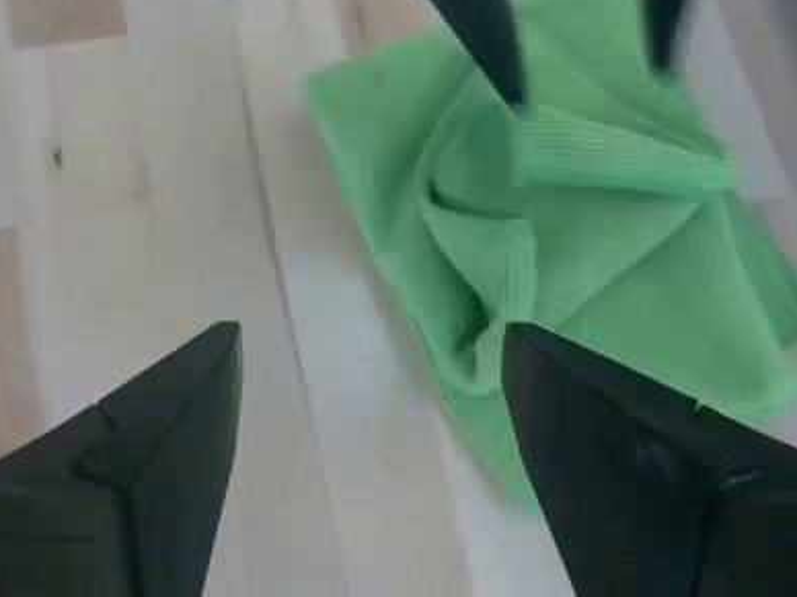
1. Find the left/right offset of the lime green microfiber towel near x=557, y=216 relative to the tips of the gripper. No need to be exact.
8 centimetres to the right
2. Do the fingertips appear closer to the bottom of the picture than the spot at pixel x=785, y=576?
no
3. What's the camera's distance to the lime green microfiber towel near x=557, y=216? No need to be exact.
25 centimetres
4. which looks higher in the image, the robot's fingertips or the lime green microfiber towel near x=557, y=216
the lime green microfiber towel near x=557, y=216
